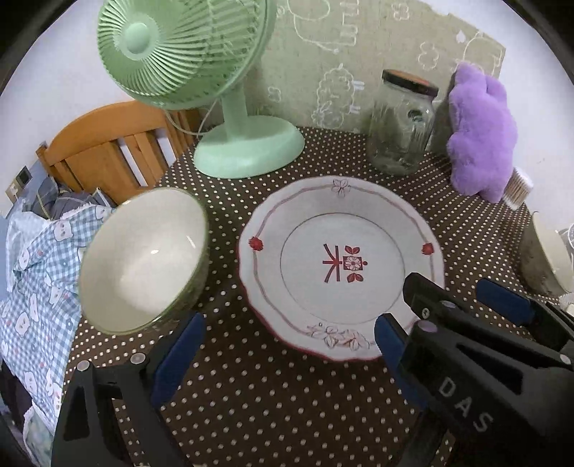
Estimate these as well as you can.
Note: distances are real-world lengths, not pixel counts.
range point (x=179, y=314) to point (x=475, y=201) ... 40.1 centimetres
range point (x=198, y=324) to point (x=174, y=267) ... 9.5 centimetres
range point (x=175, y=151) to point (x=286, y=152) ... 28.7 centimetres
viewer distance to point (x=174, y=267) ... 17.4 centimetres
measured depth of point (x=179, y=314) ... 12.9 centimetres
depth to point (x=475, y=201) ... 24.8 centimetres
